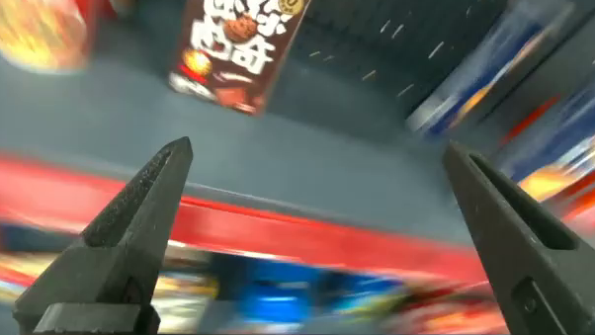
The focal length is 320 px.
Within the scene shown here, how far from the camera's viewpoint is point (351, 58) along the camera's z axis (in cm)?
48.9

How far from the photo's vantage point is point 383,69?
0.51 m

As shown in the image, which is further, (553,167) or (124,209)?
(553,167)

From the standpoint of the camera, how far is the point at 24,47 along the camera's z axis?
0.23 m

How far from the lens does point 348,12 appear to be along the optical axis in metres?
0.44

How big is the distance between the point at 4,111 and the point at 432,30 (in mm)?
504

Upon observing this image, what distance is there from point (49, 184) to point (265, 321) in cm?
40.0

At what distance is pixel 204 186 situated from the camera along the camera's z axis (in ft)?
0.76

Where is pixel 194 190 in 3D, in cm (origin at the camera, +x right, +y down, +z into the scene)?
(-7.3, 1.6, 22.6)

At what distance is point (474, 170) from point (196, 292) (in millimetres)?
415

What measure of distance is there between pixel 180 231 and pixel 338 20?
1.185 ft

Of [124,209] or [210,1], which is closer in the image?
[124,209]

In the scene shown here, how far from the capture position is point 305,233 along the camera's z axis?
10.13 inches

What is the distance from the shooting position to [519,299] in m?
0.08

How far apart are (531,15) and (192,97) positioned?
386 millimetres

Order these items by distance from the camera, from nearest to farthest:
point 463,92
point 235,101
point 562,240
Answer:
1. point 562,240
2. point 235,101
3. point 463,92

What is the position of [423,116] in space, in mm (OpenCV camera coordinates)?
(182, -74, 469)

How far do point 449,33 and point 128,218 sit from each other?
527mm

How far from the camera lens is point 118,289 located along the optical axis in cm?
7.2

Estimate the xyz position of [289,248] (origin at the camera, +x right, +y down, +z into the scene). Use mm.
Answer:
(-7, 65, 260)

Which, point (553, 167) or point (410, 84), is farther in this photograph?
point (410, 84)

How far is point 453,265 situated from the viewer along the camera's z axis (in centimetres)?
32.6

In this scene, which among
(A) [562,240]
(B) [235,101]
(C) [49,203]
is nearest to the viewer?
(A) [562,240]
